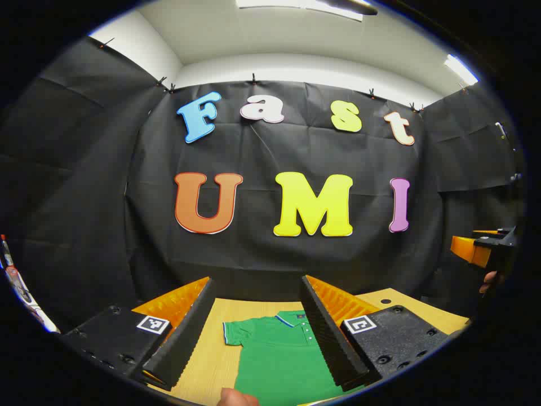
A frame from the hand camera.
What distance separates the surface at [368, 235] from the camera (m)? 0.747 m
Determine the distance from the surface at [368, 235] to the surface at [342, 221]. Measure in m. 0.164 m
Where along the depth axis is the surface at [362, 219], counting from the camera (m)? 0.762 m
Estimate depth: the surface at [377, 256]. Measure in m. 0.735 m
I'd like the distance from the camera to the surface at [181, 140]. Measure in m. 0.835 m
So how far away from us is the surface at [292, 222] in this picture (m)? 0.754 m
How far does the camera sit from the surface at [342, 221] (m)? 0.757 m
